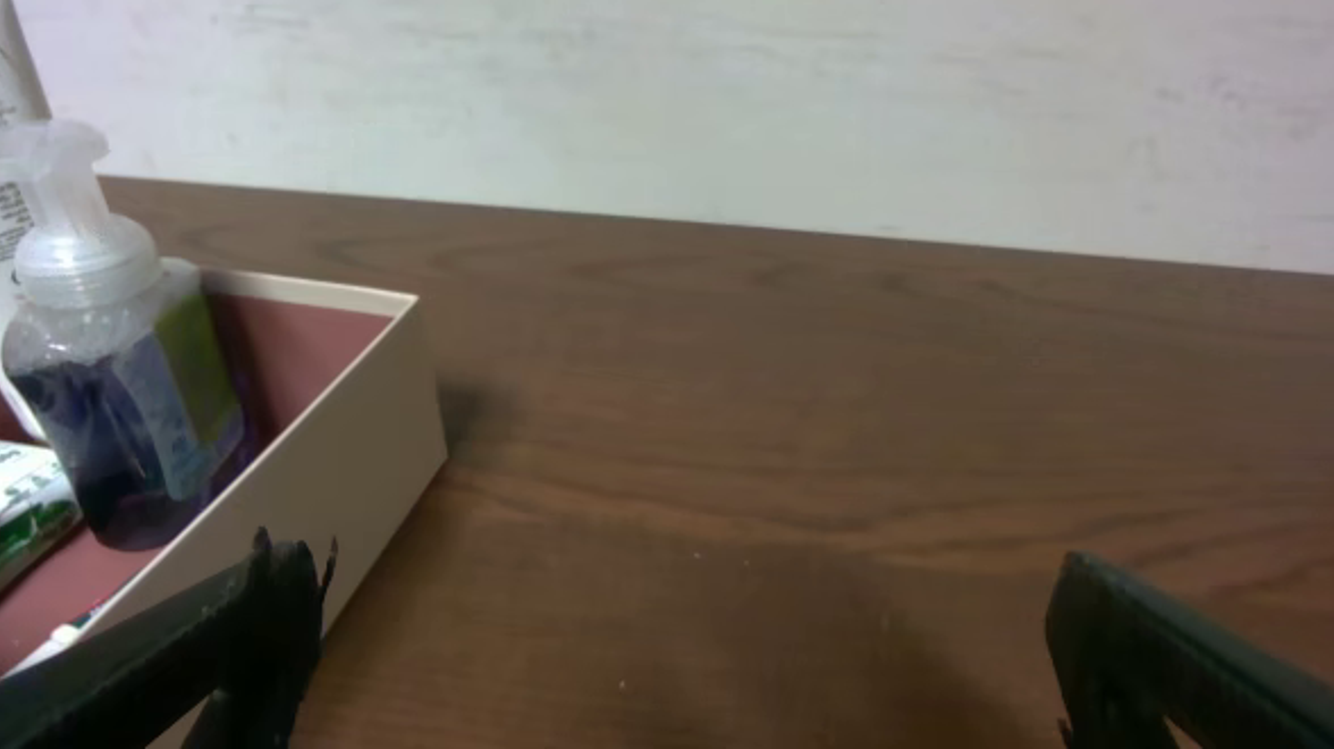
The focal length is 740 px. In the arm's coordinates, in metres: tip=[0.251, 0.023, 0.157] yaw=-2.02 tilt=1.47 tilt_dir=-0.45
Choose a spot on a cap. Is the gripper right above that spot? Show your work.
Cap: pixel (87, 262)
Going straight down, the gripper lands: below the image
Offset right in the image ≈ -0.213 m
Offset up in the image ≈ 0.173 m
Image right, in the arm's axes = (cos(yaw), sin(yaw)) = (cos(-2.02), sin(-2.02)) = (-0.434, -0.901)
Image up, in the arm's axes = (-sin(yaw), cos(yaw)) = (0.901, -0.434)
Move = offset right × image right + offset up × image up = -0.213 × (-0.434, -0.901) + 0.173 × (0.901, -0.434) = (0.248, 0.117) m
New position = tip + move = (0.251, 0.023) + (0.248, 0.117) = (0.499, 0.140) m
Length of the move = √(0.248² + 0.117²) = 0.274 m
Lined up (within 0.02 m)? 0.274 ≥ 0.02, so no
